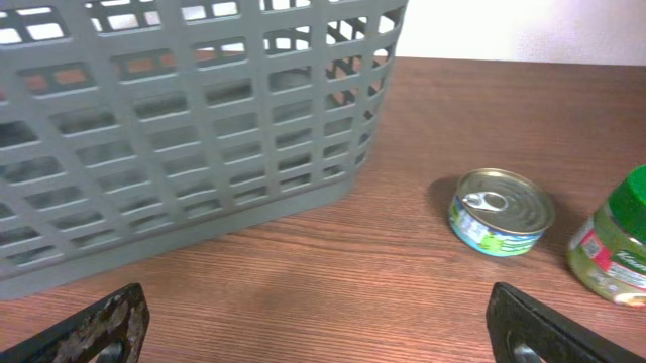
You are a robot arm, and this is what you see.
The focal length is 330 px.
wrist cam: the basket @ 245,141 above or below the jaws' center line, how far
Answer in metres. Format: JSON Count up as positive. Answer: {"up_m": 0.005}
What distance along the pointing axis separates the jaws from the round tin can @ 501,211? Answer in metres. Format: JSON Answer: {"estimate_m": 0.160}
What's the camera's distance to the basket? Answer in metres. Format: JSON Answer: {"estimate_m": 0.214}
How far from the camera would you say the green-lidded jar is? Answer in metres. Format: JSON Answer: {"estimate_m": 0.225}
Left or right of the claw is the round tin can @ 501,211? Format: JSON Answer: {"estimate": "right"}
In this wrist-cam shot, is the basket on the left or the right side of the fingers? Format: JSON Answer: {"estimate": "left"}
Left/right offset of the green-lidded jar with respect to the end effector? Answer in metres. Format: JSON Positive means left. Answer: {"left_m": -0.198}
